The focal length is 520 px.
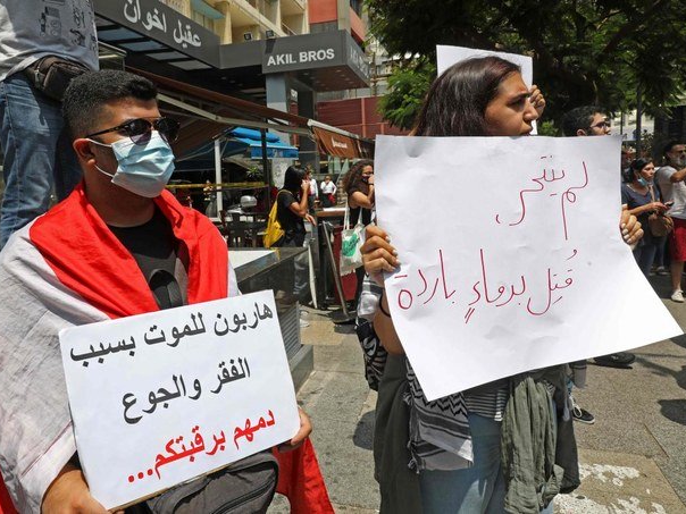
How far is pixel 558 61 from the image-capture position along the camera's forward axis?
27.2ft

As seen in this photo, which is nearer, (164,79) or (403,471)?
(403,471)

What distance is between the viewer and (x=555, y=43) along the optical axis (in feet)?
28.3

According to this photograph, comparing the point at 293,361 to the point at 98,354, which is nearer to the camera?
the point at 98,354

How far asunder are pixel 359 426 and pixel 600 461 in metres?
1.52

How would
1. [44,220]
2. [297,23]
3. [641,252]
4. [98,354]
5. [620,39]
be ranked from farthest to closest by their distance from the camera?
[297,23]
[620,39]
[641,252]
[44,220]
[98,354]

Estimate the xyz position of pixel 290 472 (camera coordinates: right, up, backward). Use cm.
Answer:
(-17, -70, -169)

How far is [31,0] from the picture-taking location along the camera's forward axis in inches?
85.0

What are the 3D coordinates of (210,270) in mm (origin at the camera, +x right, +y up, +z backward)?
(-388, -40, -1509)

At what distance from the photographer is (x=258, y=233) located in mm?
9754

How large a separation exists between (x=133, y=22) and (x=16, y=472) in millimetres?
12171

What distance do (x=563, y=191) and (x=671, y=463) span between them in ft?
8.29

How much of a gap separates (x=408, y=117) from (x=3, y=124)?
15.8 meters

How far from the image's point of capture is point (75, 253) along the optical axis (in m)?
1.30

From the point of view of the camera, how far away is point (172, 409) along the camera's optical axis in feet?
3.90

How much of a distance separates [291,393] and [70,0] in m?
2.12

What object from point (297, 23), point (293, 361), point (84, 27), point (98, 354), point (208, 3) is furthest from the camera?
point (297, 23)

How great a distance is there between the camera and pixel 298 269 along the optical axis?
204 inches

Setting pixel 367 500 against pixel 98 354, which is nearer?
pixel 98 354

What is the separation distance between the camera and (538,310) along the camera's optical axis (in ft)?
4.83

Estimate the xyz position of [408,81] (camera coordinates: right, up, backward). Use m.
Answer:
(2.14, 5.77, -17.03)

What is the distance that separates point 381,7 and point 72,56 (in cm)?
707

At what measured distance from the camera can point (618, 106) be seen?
1660cm
